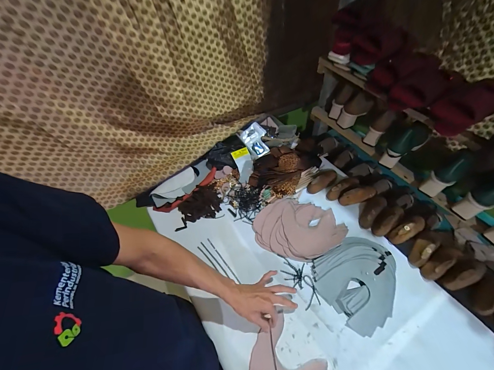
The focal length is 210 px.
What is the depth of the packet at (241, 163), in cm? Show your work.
Edge pixels: (238, 149), (247, 182)
Physical size: about 13.2 cm
Apparent size = sqrt((247 - 238)^2 + (182 - 149)^2) = 34 px
Distance from the camera = focal length * physical size / apparent size = 210 * 13.2 / 34 = 81.5 cm
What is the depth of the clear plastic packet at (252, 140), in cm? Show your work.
Edge pixels: (248, 126), (266, 153)
Physical size: about 13.6 cm
Apparent size = sqrt((266 - 248)^2 + (153 - 126)^2) = 32 px
Distance from the camera = focal length * physical size / apparent size = 210 * 13.6 / 32 = 89.2 cm
